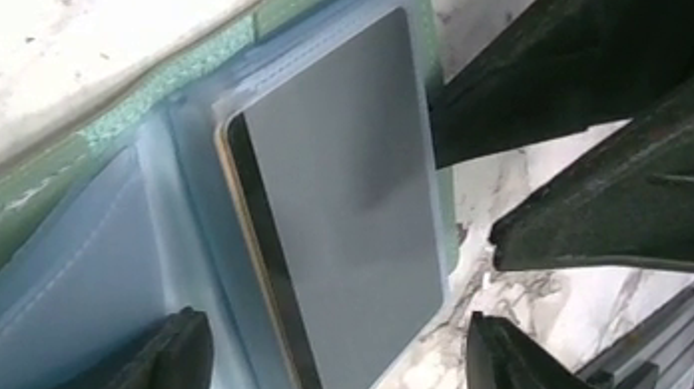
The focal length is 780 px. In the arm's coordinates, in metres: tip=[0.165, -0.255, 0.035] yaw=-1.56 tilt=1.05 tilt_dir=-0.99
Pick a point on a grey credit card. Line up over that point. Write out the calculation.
Grey credit card: at (326, 154)
Going straight down, the gripper lands at: (274, 311)
Offset right in the image ≈ 0.016 m
Offset up in the image ≈ 0.029 m
Image right, in the arm's axes = (cos(yaw), sin(yaw)) = (cos(-1.56), sin(-1.56)) = (0.011, -1.000)
Image up, in the arm's axes = (-sin(yaw), cos(yaw)) = (1.000, 0.011)
Move = offset right · image right + offset up · image up = 0.016 · (0.011, -1.000) + 0.029 · (1.000, 0.011) = (0.029, -0.016) m
Target = tip + move = (0.165, -0.255) + (0.029, -0.016) = (0.194, -0.271) m
Distance to move = √(0.029² + (-0.016)²) = 0.033 m
Lined up already (within 0.02 m)? 0.033 ≥ 0.02, so no
